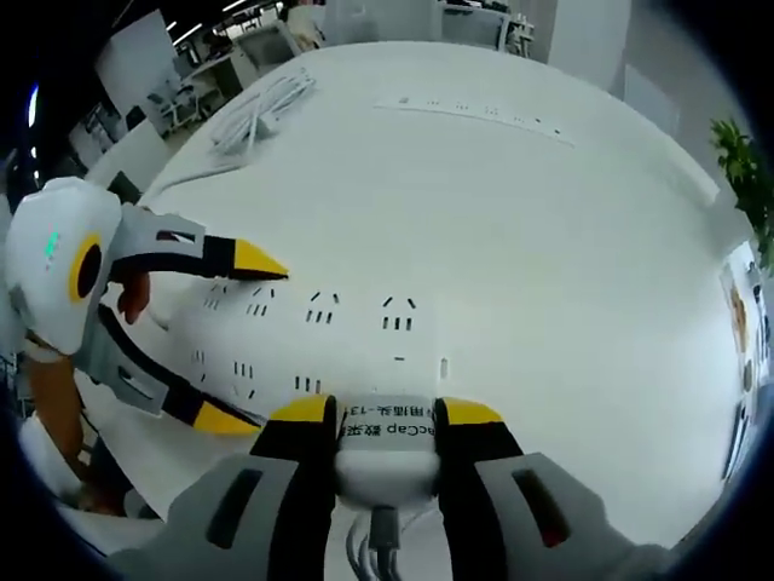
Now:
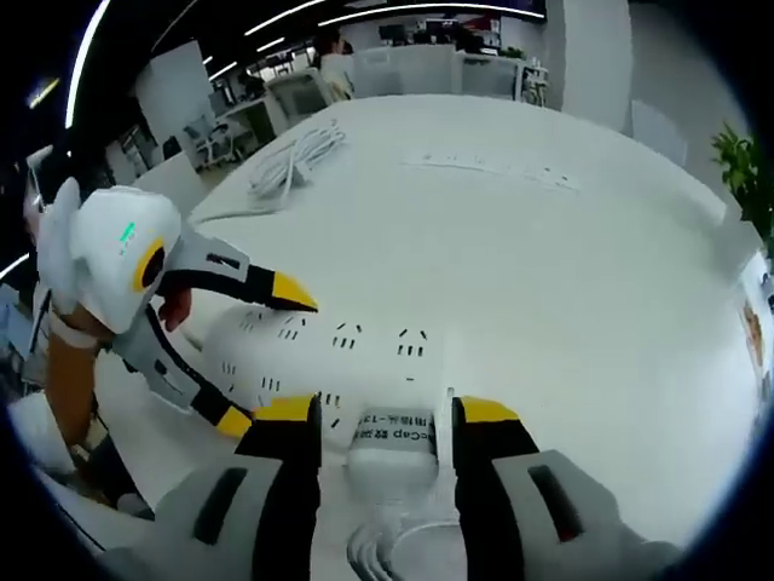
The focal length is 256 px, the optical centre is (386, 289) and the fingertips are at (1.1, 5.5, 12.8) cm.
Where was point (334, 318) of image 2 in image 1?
[306, 288]
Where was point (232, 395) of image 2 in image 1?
[205, 385]
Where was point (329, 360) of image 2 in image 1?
[304, 338]
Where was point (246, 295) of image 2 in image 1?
[206, 271]
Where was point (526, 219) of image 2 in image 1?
[516, 170]
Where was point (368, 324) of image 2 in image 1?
[346, 293]
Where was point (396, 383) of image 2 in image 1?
[382, 363]
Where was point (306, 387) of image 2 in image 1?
[282, 373]
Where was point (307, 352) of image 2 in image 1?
[280, 331]
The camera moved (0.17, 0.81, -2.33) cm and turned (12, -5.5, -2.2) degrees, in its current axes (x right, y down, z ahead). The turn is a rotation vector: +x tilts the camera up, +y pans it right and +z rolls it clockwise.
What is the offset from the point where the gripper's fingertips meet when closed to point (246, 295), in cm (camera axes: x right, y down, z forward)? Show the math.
In image 1: (206, 271)
Lens distortion: too large to triangulate
Estimated depth ≈ 17.4 cm
Right of the camera ≈ -10.7 cm
Down from the camera ≈ 0.5 cm
Offset = (right, down, depth) - fingertips = (-10.7, 0.5, 17.4) - (1.1, 5.5, 12.8) = (-11.8, -5.0, 4.6) cm
Between the fingers? no
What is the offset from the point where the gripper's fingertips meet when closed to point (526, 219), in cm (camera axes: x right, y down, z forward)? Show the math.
In image 1: (516, 170)
Lens distortion: too large to triangulate
Estimated depth ≈ 25.2 cm
Right of the camera ≈ 16.0 cm
Down from the camera ≈ -8.0 cm
Offset = (right, down, depth) - fingertips = (16.0, -8.0, 25.2) - (1.1, 5.5, 12.8) = (14.9, -13.5, 12.4) cm
Between the fingers? no
